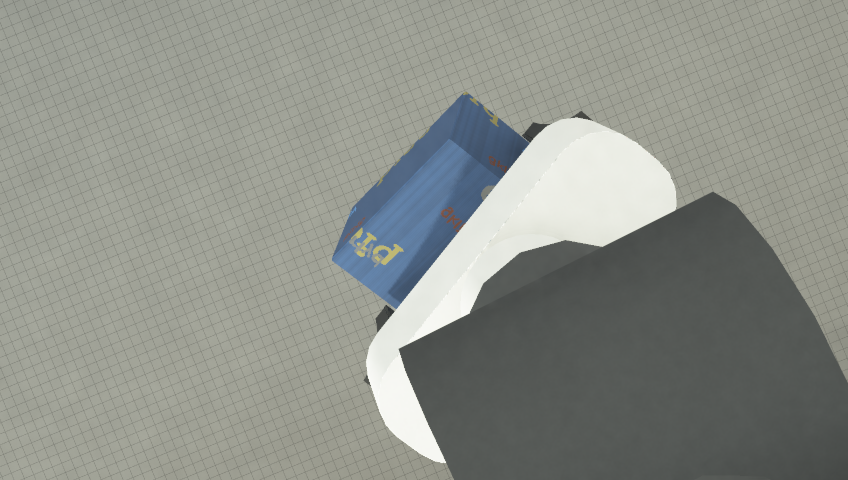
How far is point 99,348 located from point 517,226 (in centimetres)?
122.8

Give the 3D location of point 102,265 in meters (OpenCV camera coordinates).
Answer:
(-0.375, 0.030, 1.631)

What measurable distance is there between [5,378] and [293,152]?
0.427m

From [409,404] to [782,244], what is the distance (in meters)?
1.220

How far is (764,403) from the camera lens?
1.062 feet

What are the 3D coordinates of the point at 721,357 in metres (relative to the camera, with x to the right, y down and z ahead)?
(0.069, 0.027, 0.324)

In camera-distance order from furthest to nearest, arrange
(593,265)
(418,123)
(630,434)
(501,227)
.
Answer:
(418,123) → (501,227) → (593,265) → (630,434)

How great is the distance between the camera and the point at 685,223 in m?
0.351

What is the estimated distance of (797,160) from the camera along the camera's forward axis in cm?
163.1

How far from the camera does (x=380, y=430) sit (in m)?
1.632

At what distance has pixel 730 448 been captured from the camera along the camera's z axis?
324 millimetres

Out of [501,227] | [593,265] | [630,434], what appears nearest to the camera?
[630,434]

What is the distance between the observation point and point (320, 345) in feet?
5.352

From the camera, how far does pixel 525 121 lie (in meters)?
1.631

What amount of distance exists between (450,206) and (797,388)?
27.8 cm

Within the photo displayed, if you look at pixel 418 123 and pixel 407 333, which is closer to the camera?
pixel 407 333

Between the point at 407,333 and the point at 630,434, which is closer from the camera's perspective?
the point at 630,434

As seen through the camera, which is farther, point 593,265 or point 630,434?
point 593,265

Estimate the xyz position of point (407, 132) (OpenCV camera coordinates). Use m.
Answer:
(-0.019, -0.125, 1.630)

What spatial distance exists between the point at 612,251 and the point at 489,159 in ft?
0.744

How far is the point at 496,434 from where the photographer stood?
0.327 m

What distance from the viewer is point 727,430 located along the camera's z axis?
0.324m

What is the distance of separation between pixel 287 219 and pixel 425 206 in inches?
41.51
